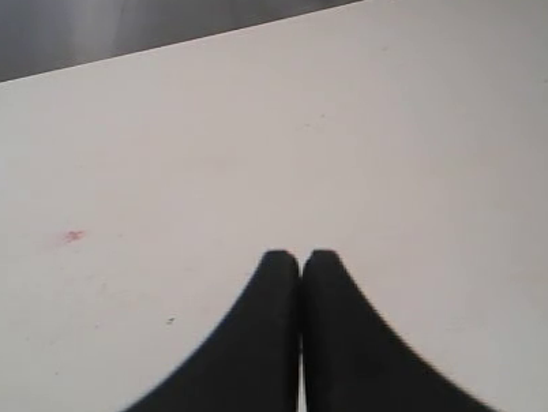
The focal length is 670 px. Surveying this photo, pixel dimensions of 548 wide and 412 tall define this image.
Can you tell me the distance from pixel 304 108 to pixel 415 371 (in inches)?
18.49

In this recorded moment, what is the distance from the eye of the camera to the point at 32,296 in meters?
0.438

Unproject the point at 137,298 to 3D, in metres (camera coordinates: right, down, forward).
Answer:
(-0.082, 0.055, 0.413)

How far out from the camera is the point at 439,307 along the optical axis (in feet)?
1.147

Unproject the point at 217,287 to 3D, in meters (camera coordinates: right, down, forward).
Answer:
(-0.033, 0.048, 0.403)

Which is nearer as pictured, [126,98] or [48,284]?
[48,284]

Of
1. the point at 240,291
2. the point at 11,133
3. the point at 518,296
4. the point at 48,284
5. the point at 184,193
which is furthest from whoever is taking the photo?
the point at 11,133

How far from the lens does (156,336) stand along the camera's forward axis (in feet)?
1.261

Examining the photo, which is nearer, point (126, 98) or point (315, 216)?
point (315, 216)

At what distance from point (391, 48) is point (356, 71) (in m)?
0.045

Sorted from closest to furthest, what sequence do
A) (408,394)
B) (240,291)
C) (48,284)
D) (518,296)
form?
(408,394)
(518,296)
(240,291)
(48,284)

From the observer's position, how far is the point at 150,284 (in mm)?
418

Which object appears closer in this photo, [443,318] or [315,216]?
[443,318]

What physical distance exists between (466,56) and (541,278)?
250 mm

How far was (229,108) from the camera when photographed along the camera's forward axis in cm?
56.8

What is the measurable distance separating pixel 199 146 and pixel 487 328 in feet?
0.908

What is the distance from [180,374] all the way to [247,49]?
60.2 centimetres

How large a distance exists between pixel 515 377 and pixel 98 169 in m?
0.355

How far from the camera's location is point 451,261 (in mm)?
370

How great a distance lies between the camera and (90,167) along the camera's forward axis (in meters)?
0.546

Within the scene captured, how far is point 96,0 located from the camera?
2.561 ft

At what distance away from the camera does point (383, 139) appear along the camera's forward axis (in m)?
0.476

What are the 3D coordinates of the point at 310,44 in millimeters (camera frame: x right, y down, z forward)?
(35, -155, 632)
